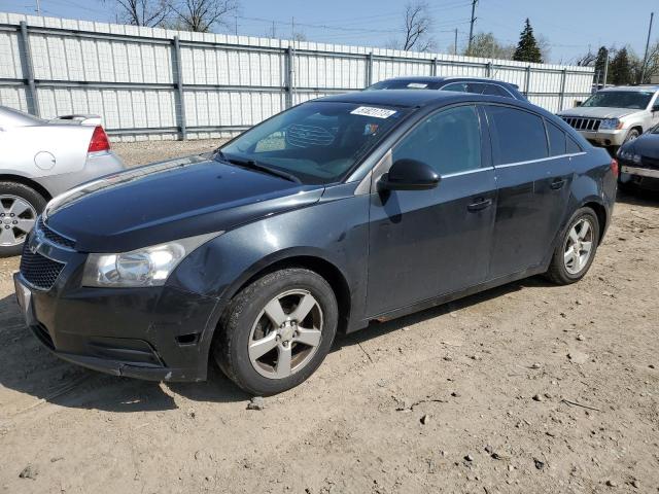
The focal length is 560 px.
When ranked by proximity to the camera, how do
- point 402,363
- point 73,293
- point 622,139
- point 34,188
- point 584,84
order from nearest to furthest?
point 73,293
point 402,363
point 34,188
point 622,139
point 584,84

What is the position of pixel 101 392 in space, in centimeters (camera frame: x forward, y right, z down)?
(307, -125, 80)

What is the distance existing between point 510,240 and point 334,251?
5.36 ft

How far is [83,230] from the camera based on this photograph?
9.25 ft

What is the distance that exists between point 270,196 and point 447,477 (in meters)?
1.63

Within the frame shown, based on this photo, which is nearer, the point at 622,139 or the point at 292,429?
the point at 292,429

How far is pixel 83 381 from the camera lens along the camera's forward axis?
10.4 ft

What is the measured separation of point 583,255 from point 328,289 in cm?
293

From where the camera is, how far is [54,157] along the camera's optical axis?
5242 mm

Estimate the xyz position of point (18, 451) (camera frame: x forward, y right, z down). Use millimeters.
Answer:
(2590, -1443, 947)

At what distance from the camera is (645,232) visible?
7129 millimetres

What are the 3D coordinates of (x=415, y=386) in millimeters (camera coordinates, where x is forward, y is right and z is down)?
(3248, 500, 811)

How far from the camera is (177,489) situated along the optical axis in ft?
7.81

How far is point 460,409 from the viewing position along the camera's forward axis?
9.95 ft

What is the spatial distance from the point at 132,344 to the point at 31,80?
38.6 ft

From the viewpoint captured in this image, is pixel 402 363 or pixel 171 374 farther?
pixel 402 363

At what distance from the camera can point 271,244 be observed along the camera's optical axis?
284 cm

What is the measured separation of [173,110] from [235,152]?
37.7ft

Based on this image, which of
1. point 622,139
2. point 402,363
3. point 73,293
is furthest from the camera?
point 622,139

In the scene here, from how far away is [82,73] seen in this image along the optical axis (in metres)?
13.0

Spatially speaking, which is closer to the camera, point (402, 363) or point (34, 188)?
point (402, 363)

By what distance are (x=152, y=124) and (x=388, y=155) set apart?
12272mm

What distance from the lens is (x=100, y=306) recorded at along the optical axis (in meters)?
2.64
